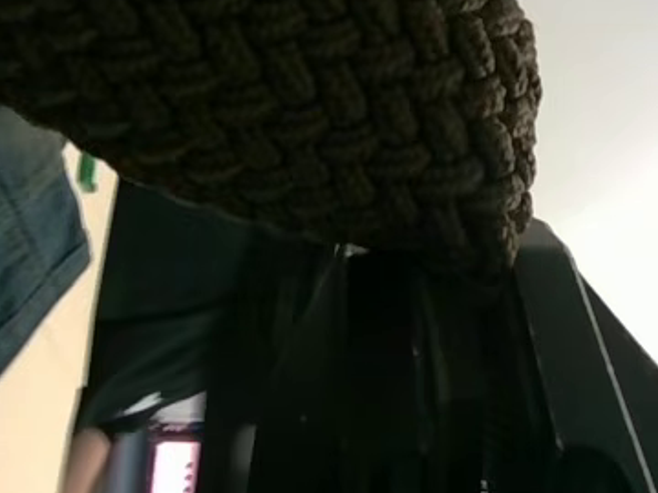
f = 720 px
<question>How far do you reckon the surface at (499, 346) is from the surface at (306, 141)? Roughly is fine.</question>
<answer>0.03 m.</answer>
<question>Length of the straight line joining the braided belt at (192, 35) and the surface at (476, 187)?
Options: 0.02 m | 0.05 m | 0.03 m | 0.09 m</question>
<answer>0.03 m</answer>
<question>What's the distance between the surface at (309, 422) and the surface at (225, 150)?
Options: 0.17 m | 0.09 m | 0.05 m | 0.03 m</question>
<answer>0.03 m</answer>
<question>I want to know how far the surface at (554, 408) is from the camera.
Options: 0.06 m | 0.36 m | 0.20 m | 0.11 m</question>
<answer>0.06 m</answer>
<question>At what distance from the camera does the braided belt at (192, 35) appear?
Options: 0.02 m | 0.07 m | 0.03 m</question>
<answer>0.07 m</answer>
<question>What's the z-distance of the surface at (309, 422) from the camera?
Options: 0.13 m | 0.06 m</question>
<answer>0.06 m</answer>
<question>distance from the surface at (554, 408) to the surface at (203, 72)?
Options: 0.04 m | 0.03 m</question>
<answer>0.04 m</answer>
